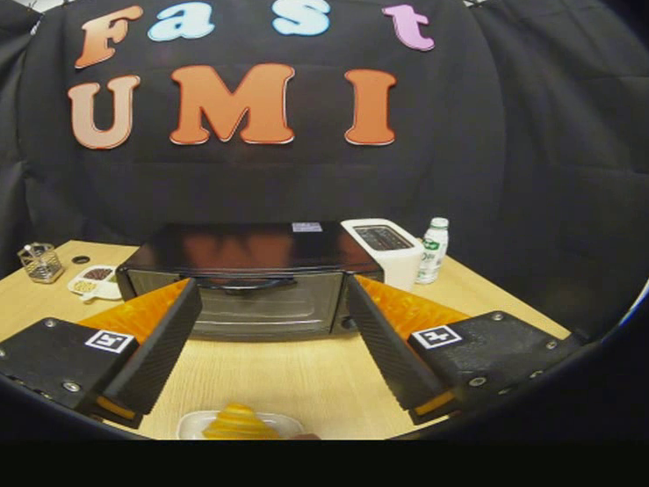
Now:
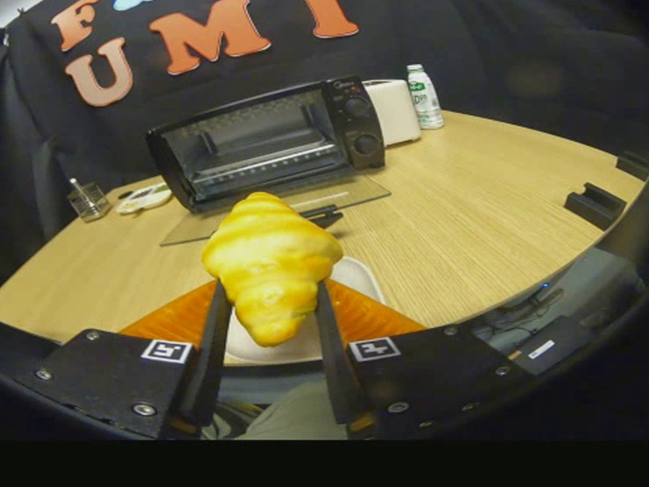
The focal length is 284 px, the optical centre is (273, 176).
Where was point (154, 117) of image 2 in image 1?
[138, 181]
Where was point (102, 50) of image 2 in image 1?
[112, 84]
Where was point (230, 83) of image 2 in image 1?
[231, 175]
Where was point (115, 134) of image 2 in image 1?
[92, 182]
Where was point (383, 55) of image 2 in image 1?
[404, 178]
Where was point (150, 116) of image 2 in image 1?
[134, 179]
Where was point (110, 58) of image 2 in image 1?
[116, 97]
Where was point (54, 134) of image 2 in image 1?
[32, 156]
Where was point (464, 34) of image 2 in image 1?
[498, 166]
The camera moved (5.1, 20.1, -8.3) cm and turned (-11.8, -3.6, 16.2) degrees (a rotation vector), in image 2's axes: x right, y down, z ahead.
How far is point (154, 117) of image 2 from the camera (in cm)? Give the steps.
Same point in image 1: (138, 181)
Lens distortion: too large to triangulate
Depth by eye ≈ 92.9 cm
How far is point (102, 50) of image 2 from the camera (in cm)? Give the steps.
Same point in image 1: (112, 84)
Lens distortion: too large to triangulate
Depth by eye ≈ 81.0 cm
